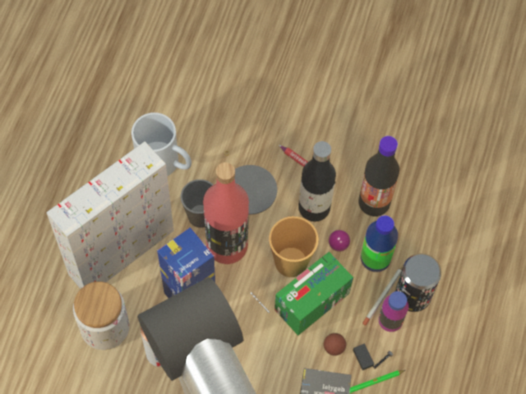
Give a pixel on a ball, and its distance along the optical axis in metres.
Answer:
[339, 240], 2.109 metres

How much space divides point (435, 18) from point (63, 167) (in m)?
0.79

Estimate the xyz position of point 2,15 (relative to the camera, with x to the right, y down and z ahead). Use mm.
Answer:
(-518, -362, 2346)

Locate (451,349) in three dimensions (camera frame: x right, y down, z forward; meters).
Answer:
(0.331, 0.267, 2.066)

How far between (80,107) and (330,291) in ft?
2.04

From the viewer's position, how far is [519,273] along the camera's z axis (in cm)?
212.9

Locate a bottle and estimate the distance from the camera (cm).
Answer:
(317, 185), 203.4 cm

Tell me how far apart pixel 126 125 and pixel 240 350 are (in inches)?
19.56

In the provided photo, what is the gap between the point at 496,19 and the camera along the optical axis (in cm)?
236.4

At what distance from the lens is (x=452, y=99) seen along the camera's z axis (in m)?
2.28

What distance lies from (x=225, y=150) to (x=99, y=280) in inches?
13.76

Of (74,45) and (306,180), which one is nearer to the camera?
(306,180)

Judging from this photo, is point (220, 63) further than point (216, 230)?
Yes

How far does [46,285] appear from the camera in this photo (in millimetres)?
2103

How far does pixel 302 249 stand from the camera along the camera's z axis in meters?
2.13

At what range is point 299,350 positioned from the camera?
2060 millimetres

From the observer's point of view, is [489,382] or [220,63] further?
[220,63]

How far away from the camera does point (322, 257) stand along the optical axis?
2.05 metres

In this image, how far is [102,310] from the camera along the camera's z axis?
6.411 feet
